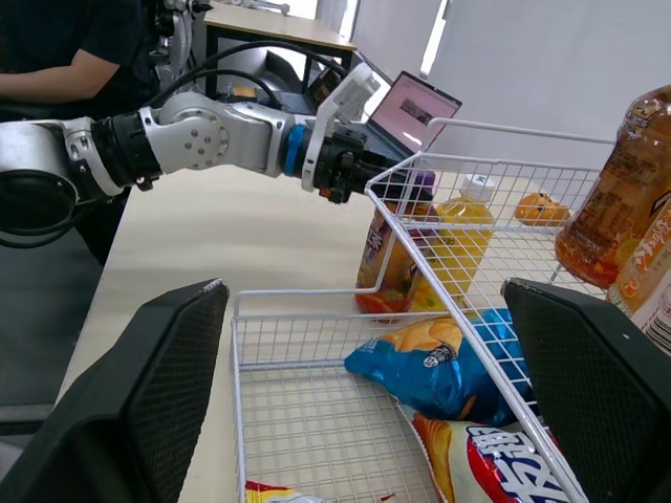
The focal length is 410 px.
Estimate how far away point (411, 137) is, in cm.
117.3
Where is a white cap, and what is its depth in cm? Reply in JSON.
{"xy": [478, 188], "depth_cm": 38.0}
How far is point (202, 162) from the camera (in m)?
0.36
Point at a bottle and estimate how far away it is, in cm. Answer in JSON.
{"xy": [598, 241], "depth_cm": 26.1}
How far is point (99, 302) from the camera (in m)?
0.37
